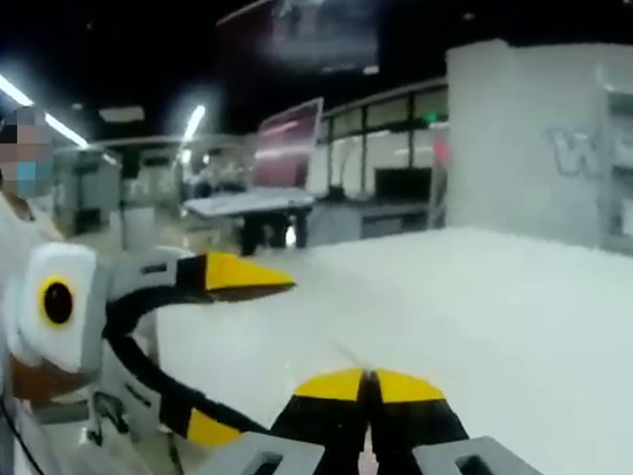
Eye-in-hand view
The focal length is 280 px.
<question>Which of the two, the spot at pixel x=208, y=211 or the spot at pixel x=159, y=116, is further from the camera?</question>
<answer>The spot at pixel x=159, y=116 is further away.</answer>
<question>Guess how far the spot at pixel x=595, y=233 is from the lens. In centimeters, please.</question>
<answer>157.0 cm.</answer>
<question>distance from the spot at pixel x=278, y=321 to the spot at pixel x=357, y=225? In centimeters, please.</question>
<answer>Estimated: 205.6 cm.</answer>
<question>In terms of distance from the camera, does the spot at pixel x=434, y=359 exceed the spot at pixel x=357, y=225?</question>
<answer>No.</answer>
